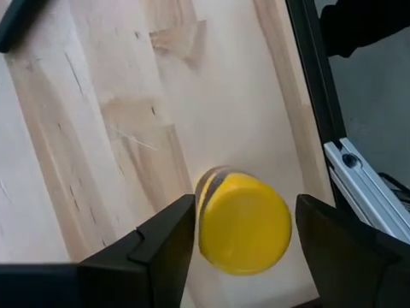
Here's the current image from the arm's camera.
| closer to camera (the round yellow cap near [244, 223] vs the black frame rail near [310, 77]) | the round yellow cap |
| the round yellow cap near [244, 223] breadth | 3 cm |
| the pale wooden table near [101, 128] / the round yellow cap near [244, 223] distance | 13 cm |
